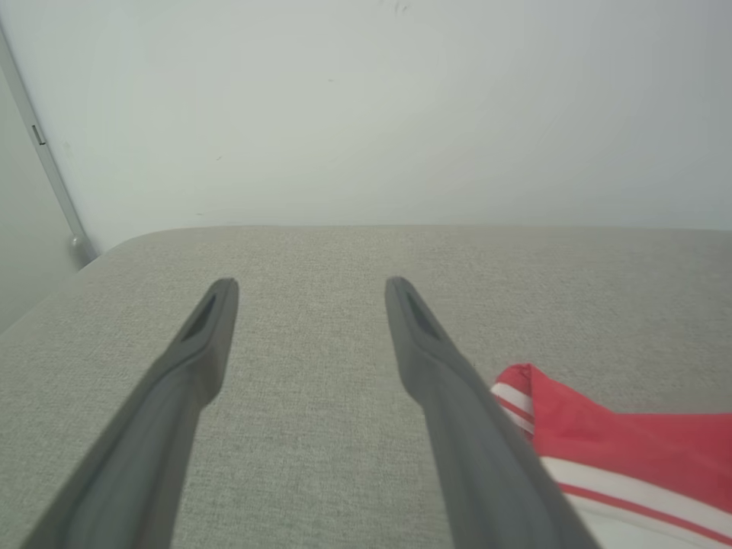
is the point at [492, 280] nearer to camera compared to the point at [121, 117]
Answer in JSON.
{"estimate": true}
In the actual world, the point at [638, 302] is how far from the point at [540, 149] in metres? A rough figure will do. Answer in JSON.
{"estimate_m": 0.37}
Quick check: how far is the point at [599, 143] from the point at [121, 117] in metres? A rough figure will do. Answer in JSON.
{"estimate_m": 0.81}
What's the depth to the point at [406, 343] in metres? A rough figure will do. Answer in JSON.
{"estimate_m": 0.09}
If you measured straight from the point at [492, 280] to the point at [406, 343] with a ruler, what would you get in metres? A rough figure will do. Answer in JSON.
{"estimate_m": 0.29}
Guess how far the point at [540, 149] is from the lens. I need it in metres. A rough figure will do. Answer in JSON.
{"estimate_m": 0.62}
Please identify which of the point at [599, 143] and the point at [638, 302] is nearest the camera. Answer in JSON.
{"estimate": "point at [638, 302]"}
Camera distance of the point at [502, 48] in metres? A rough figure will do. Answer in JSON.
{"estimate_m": 0.54}
